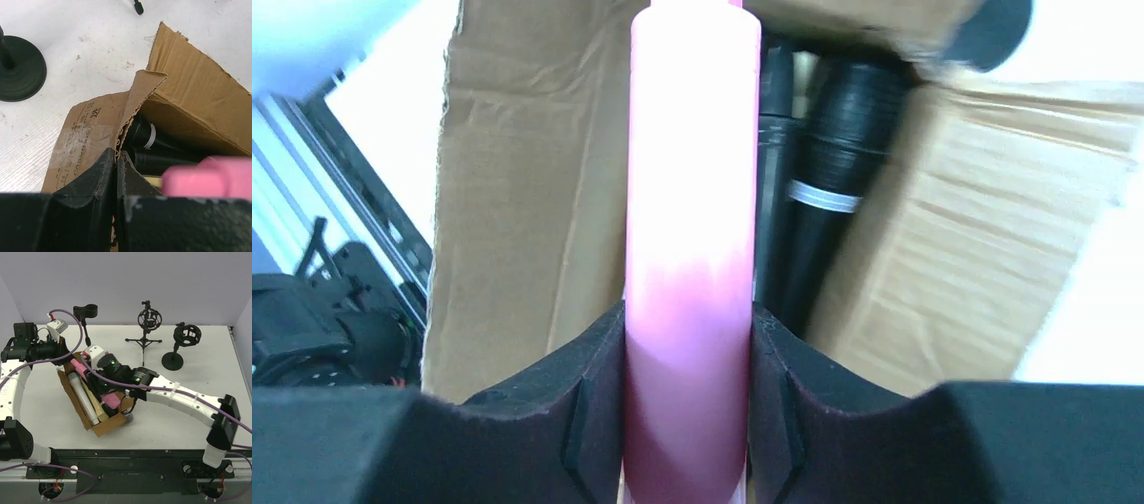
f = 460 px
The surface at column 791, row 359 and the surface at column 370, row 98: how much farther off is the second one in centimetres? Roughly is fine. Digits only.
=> 35
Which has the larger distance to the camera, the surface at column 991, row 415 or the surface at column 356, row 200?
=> surface at column 356, row 200
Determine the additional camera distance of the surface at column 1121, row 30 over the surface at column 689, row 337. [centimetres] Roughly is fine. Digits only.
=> 25
